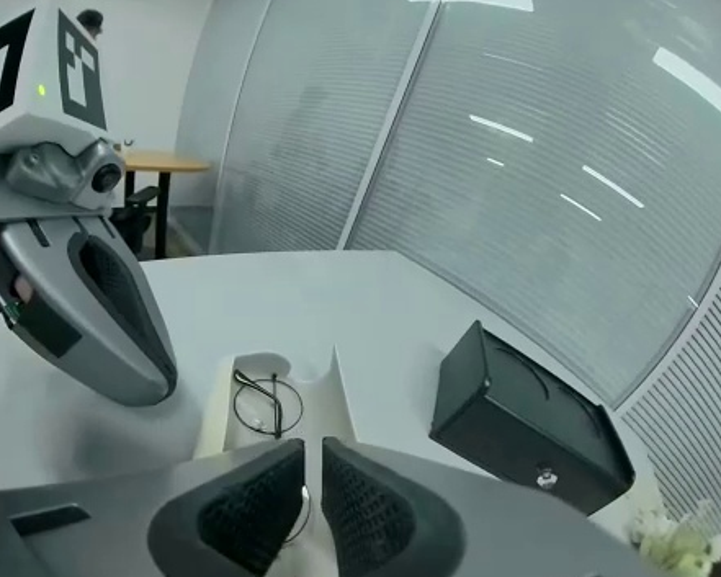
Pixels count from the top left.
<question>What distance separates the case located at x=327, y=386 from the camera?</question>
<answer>0.218 m</answer>
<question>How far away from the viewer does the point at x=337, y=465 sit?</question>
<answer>0.085 m</answer>
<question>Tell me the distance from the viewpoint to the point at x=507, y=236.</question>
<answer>0.712 m</answer>
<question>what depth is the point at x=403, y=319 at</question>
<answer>0.419 m</answer>
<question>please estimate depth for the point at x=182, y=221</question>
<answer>1.915 m</answer>
